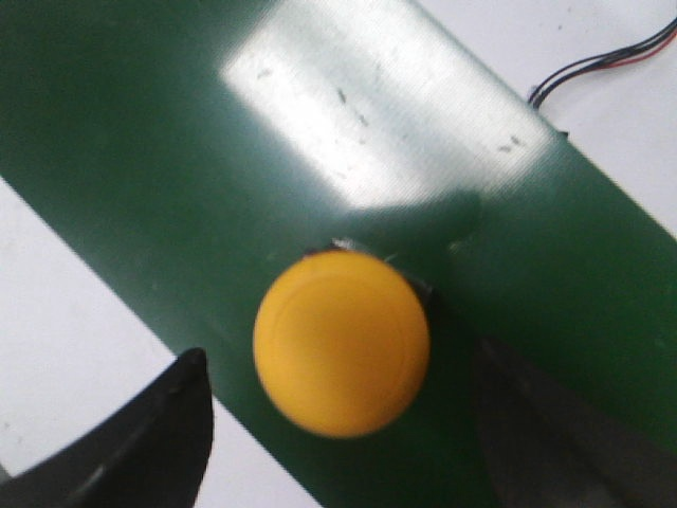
Prompt: Is pixel (111, 164) nearer than 80 millimeters to the camera or not?
Response: No.

Prompt: Order pixel (86, 179) and pixel (124, 325) by distance to the camera: which is closest?
Response: Pixel (86, 179).

Prompt: What is the direct line distance between pixel (162, 406) and pixel (86, 179) in millimeters? Roughly is fine.
Response: ~137 millimeters.

Prompt: please estimate depth for pixel (147, 358)
In millimeters, please. Roughly is fine.
Response: ~271 millimeters.

Prompt: What is the depth value of pixel (272, 187) in millimeters? Roughly is fine.
Response: ~188 millimeters.

Prompt: Pixel (124, 178) — depth in millimeters? Roughly is fine.
Response: ~196 millimeters.

